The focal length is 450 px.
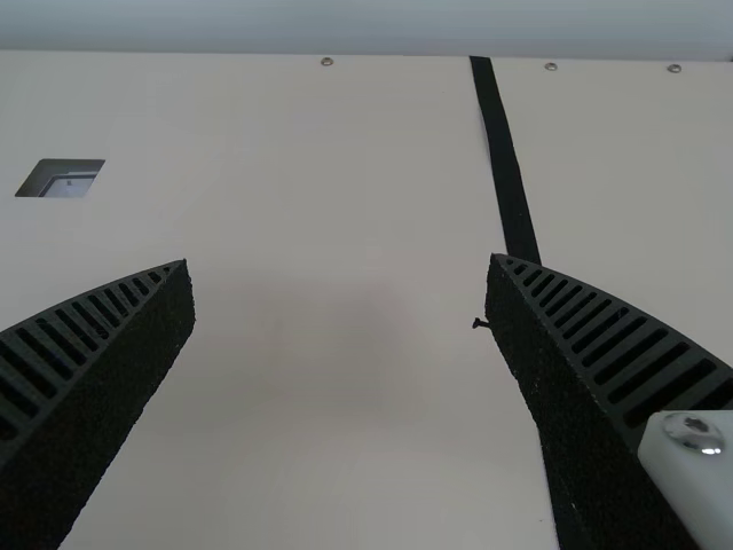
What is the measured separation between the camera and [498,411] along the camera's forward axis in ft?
0.897

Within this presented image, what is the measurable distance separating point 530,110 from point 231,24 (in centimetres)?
37.0

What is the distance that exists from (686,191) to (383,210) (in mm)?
268

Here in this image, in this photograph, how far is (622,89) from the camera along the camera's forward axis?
484mm

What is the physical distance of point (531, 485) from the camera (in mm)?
248

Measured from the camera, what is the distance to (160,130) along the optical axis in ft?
1.449

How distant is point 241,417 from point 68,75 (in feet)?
1.534

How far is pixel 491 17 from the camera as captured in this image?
0.532 meters

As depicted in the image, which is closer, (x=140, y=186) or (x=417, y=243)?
(x=417, y=243)

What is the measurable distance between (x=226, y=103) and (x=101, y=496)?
37.5 centimetres

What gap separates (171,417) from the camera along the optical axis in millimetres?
270

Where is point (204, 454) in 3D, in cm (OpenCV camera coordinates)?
(-9.4, 10.4, 25.8)

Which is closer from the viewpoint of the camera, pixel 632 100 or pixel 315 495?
pixel 315 495

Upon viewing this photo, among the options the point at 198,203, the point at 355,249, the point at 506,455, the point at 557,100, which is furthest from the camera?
the point at 557,100

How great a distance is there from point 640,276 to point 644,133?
188 mm

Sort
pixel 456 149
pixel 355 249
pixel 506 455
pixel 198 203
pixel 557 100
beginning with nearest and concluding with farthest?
1. pixel 506 455
2. pixel 355 249
3. pixel 198 203
4. pixel 456 149
5. pixel 557 100

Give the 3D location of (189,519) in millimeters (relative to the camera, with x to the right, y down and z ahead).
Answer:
(-95, 131, 238)

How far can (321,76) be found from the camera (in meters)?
0.500

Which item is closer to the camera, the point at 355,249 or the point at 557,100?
the point at 355,249

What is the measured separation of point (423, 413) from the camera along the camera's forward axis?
0.894 feet

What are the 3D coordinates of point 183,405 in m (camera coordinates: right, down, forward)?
(-0.113, 0.080, 0.275)

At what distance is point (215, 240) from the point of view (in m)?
0.356

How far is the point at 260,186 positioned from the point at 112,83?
25.2 centimetres
